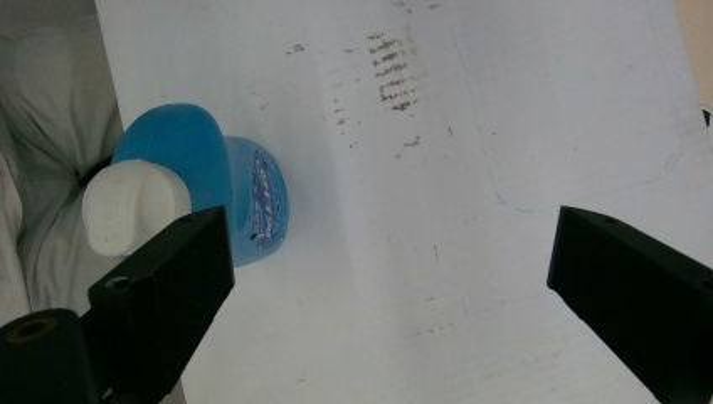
**Pixel 300,251 is less than 200 mm from camera, true?**
no

**How far do you reckon pixel 81,186 is from pixel 295,49?**
roughly 378 mm

**From where this photo was taken, how far away is pixel 301,320?**
313 mm from the camera.

**how far is pixel 147,226 from pixel 300,251 in real life**
About 198 mm.

**Is pixel 295,49 more distant from the camera than 570 mm?**
no

